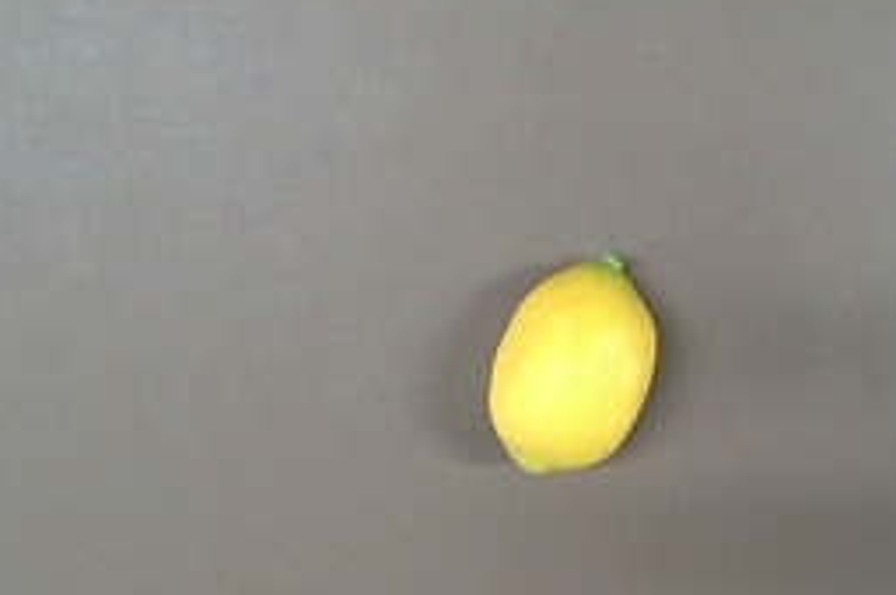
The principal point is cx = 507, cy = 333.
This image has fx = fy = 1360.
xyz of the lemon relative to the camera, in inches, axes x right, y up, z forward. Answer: 1.0, -0.7, 21.0
